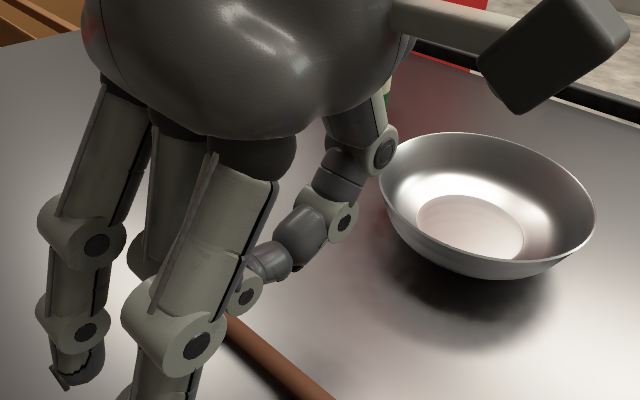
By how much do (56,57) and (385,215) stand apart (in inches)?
23.55

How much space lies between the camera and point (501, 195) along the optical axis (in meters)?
0.448

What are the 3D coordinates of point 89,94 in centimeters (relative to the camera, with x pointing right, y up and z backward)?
(-31.5, 14.4, -61.2)

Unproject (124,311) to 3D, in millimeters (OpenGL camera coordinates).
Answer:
(-59, -34, -135)

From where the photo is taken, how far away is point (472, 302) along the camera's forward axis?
0.358 metres

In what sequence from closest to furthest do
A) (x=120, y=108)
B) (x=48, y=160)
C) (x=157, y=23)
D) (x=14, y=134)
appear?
(x=157, y=23), (x=120, y=108), (x=48, y=160), (x=14, y=134)

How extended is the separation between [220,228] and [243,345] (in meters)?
0.201

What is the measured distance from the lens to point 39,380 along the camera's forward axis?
295 mm

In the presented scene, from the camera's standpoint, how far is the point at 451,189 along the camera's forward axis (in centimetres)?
45.7

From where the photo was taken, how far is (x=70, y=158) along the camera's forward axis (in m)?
0.493

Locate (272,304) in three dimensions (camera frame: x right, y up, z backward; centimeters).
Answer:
(-3.7, -8.1, -34.9)

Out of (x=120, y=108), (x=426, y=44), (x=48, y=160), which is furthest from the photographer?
(x=426, y=44)

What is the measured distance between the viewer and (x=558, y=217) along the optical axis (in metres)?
0.404

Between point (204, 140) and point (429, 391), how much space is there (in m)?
0.241

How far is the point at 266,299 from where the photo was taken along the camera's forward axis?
35.3 cm

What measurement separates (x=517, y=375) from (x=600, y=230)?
202mm

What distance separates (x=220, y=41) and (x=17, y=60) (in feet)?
2.479

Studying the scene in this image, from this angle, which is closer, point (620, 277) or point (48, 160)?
point (620, 277)

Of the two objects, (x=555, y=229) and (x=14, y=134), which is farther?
(x=14, y=134)

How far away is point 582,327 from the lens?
0.343 meters

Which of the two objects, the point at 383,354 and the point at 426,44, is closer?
the point at 383,354

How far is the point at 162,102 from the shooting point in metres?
0.118

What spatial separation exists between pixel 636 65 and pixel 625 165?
3.228m
